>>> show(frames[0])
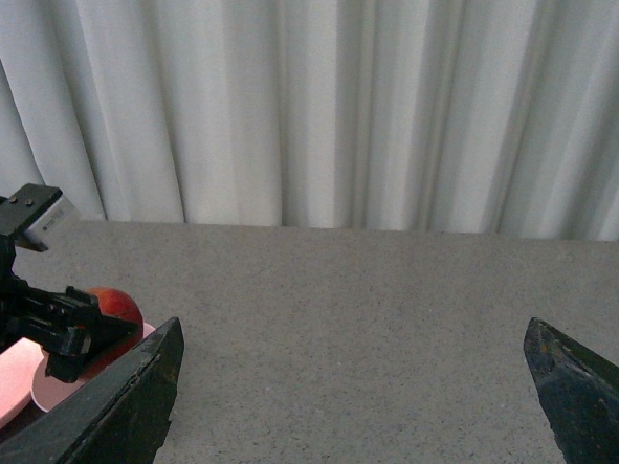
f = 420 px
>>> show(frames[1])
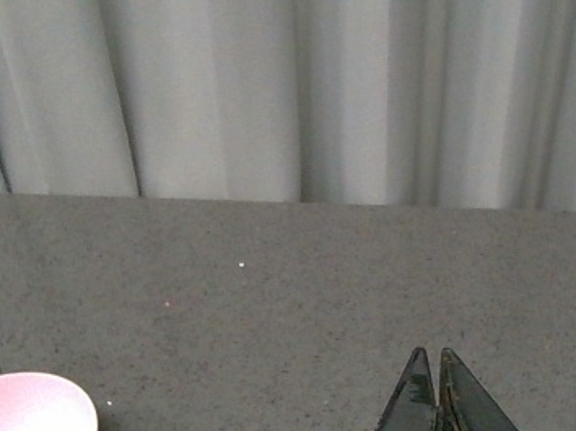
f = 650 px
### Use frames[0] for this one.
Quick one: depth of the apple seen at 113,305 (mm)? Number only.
362

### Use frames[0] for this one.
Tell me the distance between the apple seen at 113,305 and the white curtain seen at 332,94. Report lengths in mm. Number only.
420

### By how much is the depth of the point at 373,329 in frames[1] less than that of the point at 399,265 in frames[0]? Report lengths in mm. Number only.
119

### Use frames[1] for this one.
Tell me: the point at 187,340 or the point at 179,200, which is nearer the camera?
point at 187,340

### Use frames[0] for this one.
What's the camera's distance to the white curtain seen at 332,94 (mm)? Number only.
615

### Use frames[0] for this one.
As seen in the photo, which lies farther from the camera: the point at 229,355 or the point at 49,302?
point at 229,355

